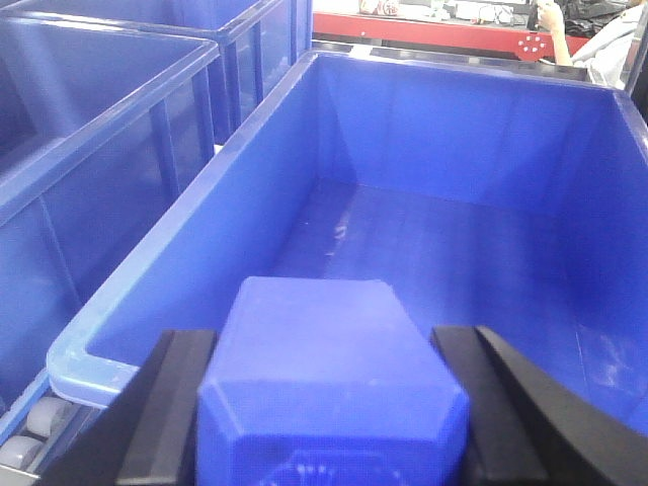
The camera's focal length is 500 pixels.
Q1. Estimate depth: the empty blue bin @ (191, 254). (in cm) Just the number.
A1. 34.5

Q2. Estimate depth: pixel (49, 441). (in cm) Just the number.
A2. 40.2

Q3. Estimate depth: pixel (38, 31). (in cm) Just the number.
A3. 65.5

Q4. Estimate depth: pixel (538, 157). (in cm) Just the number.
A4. 57.6

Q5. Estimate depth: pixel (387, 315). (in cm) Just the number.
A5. 9.9

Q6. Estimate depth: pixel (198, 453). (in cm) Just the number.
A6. 7.2

